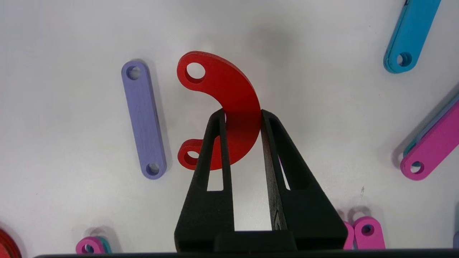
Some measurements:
Q: i need the depth for the purple bar at pixel (143, 120)
A rough figure will do. Spell it out.
A: Seven inches
Q: Distance between the purple bar at pixel (143, 120) and the red crescent at pixel (230, 104) please
A rough figure will do. Spell it out.
A: Three inches
Q: What's the overall length of the purple bar at pixel (143, 120)? A rough figure will do. Spell it out.
A: Three inches
Q: What's the depth to the red crescent at pixel (230, 104)? A rough figure will do. Spell it out.
A: Five inches
Q: With the gripper opened to 0.3 inches, will the purple bar at pixel (143, 120) fit between the fingers? (yes/no)
A: No
